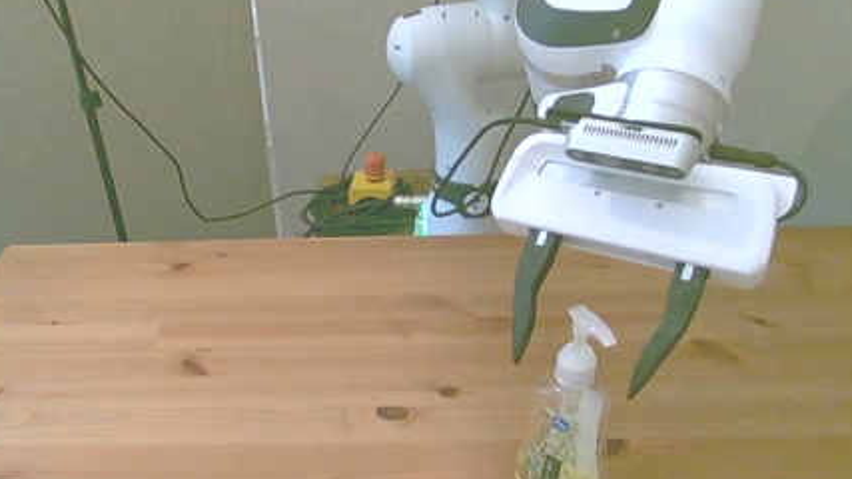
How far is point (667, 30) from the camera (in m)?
0.563
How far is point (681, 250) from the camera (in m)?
0.534
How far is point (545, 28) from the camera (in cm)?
58.9
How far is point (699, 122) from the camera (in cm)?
54.4
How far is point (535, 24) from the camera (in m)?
0.594
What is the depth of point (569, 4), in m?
0.578
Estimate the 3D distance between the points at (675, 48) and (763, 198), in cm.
12.4
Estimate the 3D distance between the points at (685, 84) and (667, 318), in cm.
16.3
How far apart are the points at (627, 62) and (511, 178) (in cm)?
11.7
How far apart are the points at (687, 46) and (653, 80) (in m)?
0.035
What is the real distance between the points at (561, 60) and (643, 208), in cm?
13.5
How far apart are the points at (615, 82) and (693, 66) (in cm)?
5.6
